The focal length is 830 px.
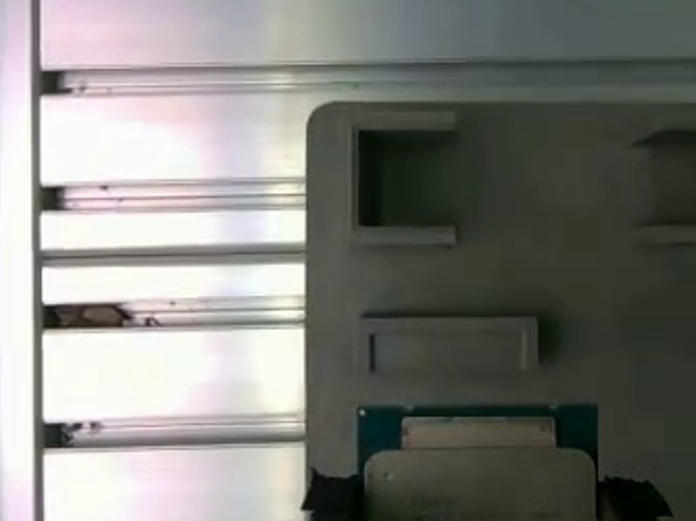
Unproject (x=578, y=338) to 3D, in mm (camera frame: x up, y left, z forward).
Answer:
(-26, -77, 271)

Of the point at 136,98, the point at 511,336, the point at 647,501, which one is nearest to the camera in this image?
the point at 647,501

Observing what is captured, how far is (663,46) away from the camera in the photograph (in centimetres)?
27.1

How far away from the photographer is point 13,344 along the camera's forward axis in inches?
11.40

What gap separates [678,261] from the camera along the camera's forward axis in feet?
0.88

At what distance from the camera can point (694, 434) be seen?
0.27 m

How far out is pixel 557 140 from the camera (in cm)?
26.9

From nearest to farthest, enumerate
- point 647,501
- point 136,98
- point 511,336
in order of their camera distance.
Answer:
point 647,501 → point 511,336 → point 136,98

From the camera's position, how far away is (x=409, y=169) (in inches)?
10.75

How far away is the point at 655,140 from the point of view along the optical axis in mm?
257

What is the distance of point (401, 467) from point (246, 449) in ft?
0.47

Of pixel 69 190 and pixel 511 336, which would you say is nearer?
pixel 511 336

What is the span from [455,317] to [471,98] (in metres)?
0.08

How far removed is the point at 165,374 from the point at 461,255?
4.21 inches

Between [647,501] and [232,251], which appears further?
[232,251]

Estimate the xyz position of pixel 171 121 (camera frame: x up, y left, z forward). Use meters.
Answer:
(0.047, 0.059, 0.284)

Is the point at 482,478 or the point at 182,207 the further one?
the point at 182,207

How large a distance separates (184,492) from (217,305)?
0.209 ft

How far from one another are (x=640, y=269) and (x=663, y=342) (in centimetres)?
2.5

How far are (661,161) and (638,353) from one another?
0.06 metres

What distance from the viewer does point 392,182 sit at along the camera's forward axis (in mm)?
273

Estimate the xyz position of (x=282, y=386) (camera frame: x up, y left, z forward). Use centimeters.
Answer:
(-4.2, 2.1, 28.4)

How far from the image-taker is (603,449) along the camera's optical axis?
0.892 ft
